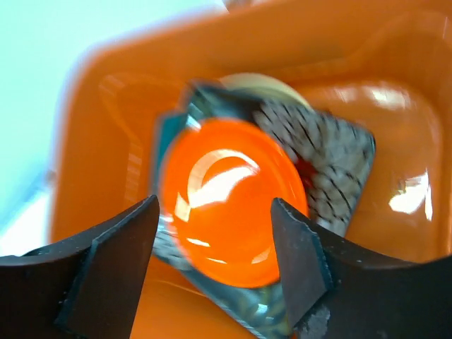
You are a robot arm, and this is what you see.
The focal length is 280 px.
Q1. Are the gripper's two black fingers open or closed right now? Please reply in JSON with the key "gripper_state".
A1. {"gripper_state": "open"}

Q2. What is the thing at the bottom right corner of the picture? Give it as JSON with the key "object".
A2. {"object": "black gripper finger"}

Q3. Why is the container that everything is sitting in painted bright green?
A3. The container isn't green; it's orange.

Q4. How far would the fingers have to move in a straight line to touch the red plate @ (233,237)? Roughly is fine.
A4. ~4 inches

